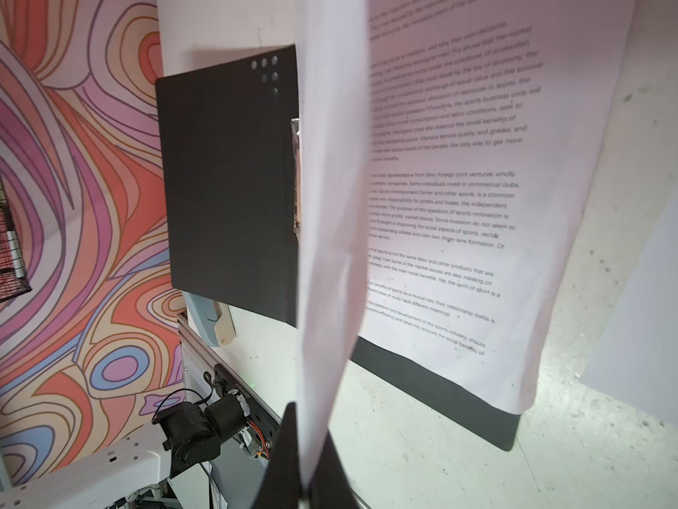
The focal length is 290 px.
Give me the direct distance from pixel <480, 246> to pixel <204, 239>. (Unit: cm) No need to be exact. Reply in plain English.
About 36cm, straight-line.
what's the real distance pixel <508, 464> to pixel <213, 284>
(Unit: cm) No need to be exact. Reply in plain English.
39cm or so.
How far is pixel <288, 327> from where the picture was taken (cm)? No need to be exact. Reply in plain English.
Around 40cm.
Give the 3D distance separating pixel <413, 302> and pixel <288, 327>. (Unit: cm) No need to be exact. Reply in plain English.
Looks like 20cm.
